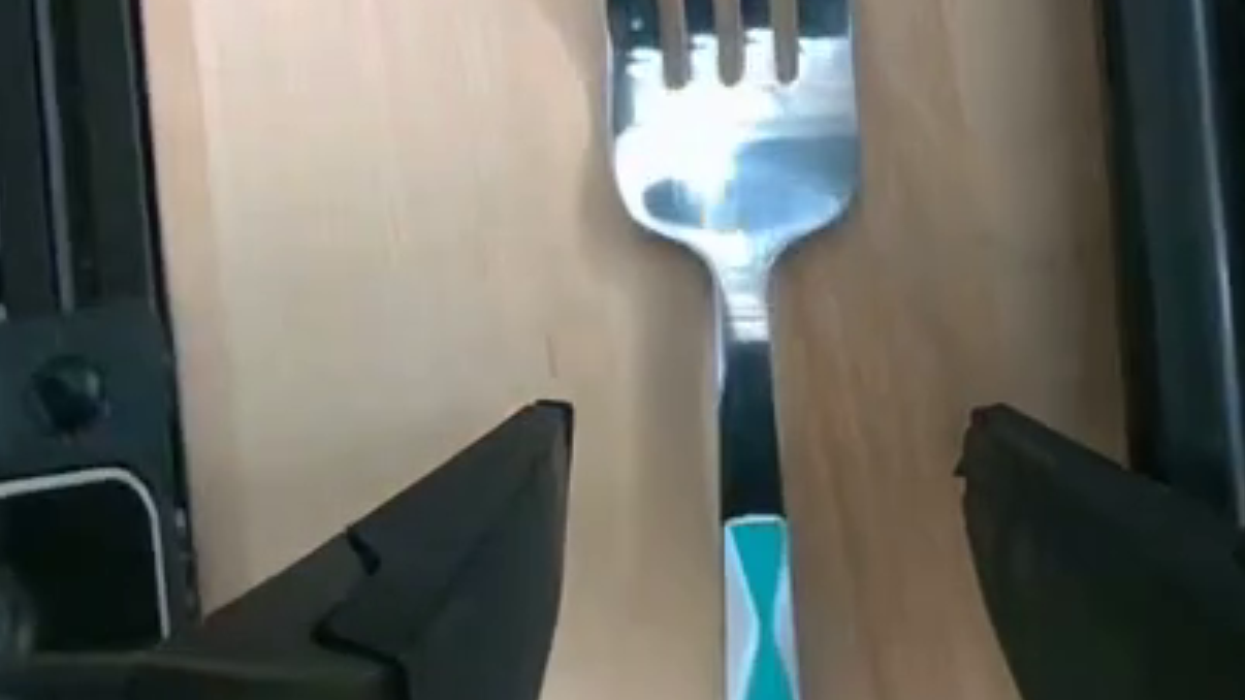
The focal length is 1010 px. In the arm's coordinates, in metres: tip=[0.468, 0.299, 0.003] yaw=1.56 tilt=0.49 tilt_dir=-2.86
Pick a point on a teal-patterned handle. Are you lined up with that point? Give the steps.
Teal-patterned handle: at (766, 682)
Going straight down, the gripper lands at: (793, 457)
Error right in the image: about -0.003 m
Error up in the image: about -0.024 m
Image right, in the arm's axes = (cos(yaw), sin(yaw)) = (cos(1.56), sin(1.56)) = (0.011, 1.000)
Image up, in the arm's axes = (-sin(yaw), cos(yaw)) = (-1.000, 0.011)
Move = error right * image right + error up * image up = -0.003 * (0.011, 1.000) + (-0.024) * (-1.000, 0.011) = (0.024, -0.003) m
Target = tip + move = (0.468, 0.299) + (0.024, -0.003) = (0.492, 0.296) m
Distance to move = sqrt(0.024^2 + (-0.003)^2) = 0.024 m
Lined up (within 0.02 m)? 0.024 >= 0.02, so no
